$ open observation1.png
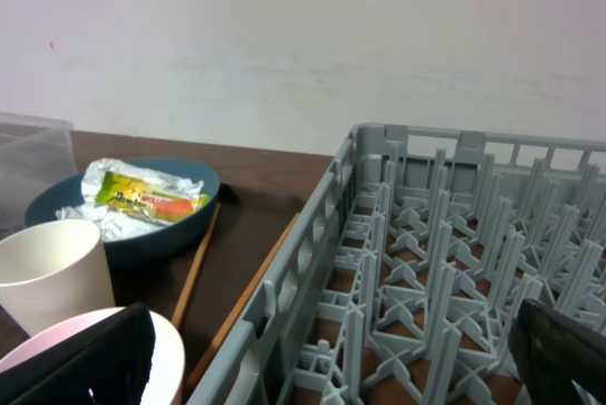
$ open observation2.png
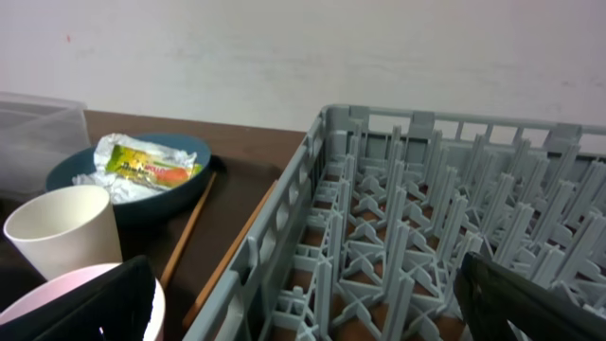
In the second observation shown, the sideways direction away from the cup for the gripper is right.
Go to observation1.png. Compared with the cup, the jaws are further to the right in the image.
